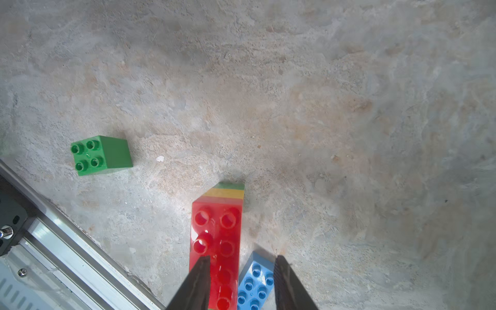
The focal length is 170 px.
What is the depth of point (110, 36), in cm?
21.0
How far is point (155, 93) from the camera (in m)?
0.208
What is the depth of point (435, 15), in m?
0.192
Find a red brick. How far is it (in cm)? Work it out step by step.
Position in the image: (216, 241)
Edges: (190, 251), (238, 254)
Size in pixels = √((238 − 190)² + (254 − 251)²) = 48 px
Actual size ≈ 3.3 cm
Depth = focal length × actual size ÷ size in pixels = 170 × 3.3 ÷ 48 = 11.7 cm
